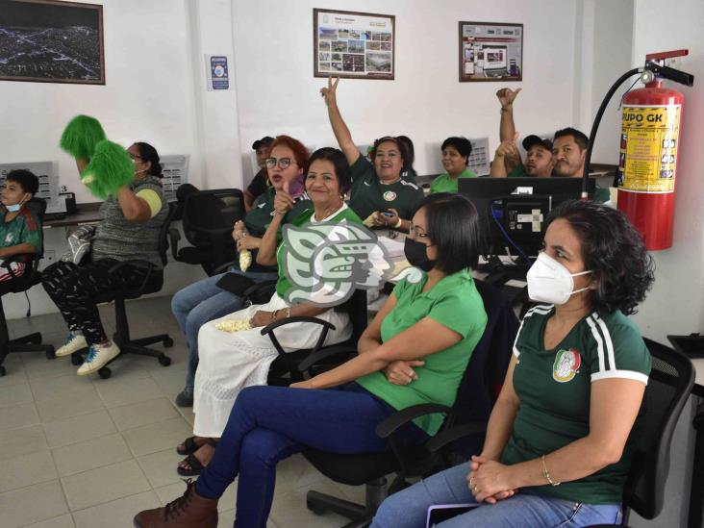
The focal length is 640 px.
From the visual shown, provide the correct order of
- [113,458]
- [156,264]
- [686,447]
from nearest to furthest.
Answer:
[686,447] < [113,458] < [156,264]

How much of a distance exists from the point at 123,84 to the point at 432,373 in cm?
402

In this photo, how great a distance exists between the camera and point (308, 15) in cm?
551

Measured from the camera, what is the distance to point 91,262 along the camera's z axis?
373 cm

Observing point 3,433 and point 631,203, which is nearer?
point 631,203

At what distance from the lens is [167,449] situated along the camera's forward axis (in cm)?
283

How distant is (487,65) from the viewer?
654 centimetres

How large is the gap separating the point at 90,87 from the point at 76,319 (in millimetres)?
2059

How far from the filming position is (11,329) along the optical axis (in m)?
4.57

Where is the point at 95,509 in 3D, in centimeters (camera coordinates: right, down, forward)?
(-95, 91, 239)

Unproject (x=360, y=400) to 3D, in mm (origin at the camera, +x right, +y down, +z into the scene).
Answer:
(24, 395, 1858)

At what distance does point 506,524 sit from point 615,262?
614mm

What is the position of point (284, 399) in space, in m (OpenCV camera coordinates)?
(-0.20, 0.39, 1.86)

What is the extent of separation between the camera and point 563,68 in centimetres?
702

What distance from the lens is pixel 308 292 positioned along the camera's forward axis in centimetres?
261

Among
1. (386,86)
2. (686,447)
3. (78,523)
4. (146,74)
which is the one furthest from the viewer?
(386,86)

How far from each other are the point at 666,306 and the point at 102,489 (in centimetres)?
217

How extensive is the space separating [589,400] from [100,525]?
179 cm

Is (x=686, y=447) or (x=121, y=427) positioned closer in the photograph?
(x=686, y=447)

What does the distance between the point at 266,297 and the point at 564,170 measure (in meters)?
1.84

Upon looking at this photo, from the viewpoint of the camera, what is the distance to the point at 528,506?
1.41 m

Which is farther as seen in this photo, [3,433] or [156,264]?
[156,264]

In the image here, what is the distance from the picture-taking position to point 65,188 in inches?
190
